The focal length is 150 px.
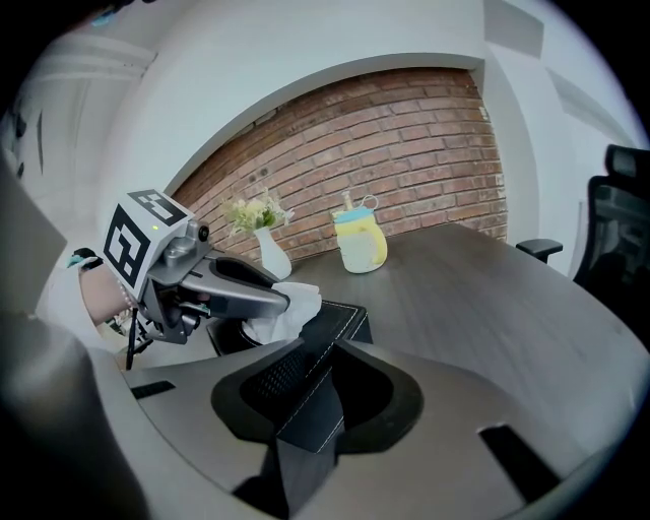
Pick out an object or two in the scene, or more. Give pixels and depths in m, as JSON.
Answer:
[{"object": "tissue box", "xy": [335, 318], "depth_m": 0.142}]

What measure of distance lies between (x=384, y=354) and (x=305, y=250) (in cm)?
67.6

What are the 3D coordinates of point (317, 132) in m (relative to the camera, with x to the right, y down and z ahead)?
(-0.018, -0.535, 0.510)

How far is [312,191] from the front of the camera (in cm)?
61.5

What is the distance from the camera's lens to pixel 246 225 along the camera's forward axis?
1.677 feet

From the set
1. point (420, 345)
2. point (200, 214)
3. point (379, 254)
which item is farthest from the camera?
point (200, 214)

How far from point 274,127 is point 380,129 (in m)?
0.444

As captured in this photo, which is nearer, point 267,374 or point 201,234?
point 267,374

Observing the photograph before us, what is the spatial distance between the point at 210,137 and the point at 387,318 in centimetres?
89.1

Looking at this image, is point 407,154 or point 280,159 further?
point 280,159

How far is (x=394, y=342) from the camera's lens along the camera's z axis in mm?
192

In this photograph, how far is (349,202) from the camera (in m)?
0.386

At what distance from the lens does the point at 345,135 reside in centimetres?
49.8

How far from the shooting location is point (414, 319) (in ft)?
0.703

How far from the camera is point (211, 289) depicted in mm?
115

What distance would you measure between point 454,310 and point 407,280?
126 mm

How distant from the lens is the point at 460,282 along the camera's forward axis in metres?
0.236

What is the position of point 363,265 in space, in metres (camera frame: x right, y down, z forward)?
(0.107, 0.004, 0.392)
